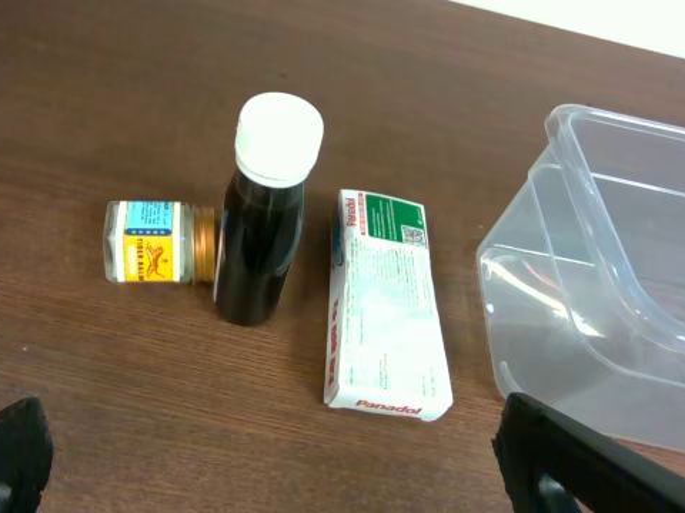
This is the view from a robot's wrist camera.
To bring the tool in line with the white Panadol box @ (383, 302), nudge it right.
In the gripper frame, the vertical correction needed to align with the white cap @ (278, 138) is 0.04 m up.
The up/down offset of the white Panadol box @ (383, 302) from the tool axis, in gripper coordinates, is 0.05 m down.
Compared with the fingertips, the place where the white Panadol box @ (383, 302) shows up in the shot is higher.
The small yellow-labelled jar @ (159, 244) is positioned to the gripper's left.
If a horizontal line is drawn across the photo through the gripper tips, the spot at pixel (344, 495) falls below it.
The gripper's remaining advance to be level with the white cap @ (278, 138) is 0.09 m.
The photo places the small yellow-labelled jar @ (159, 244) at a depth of 0.21 m.
